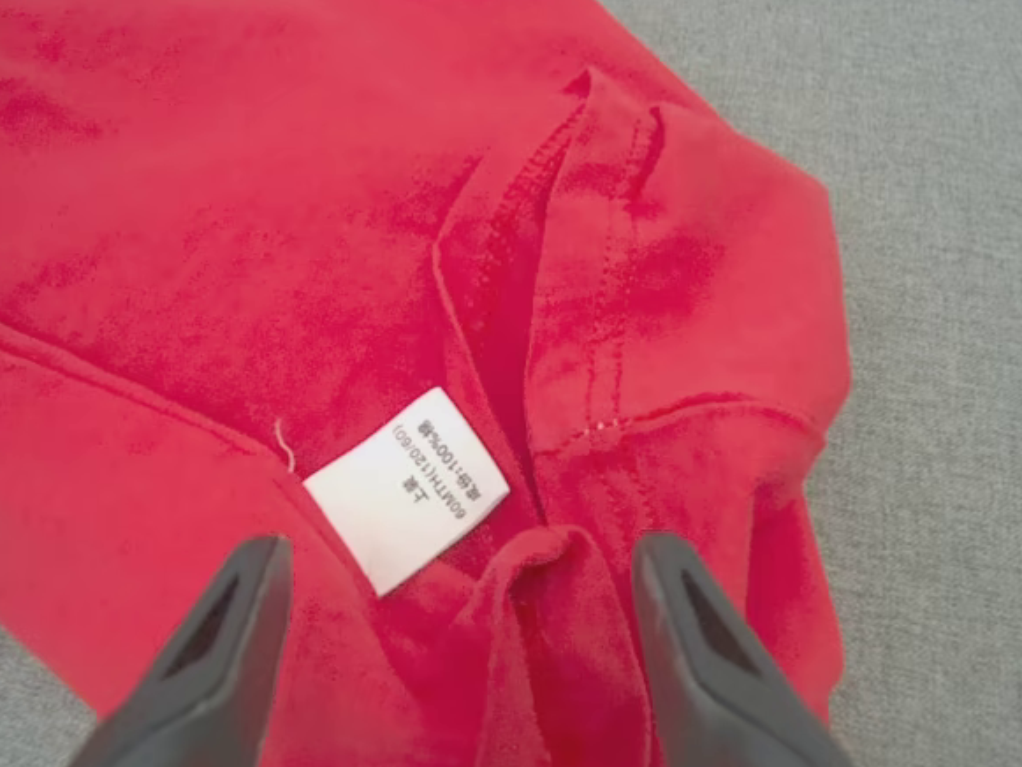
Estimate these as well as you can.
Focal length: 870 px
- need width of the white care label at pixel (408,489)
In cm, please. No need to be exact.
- about 3 centimetres
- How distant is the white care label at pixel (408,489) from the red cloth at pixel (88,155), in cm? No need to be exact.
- about 11 centimetres
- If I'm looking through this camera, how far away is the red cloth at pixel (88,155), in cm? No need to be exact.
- about 19 centimetres
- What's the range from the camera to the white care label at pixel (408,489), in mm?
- about 156 millimetres
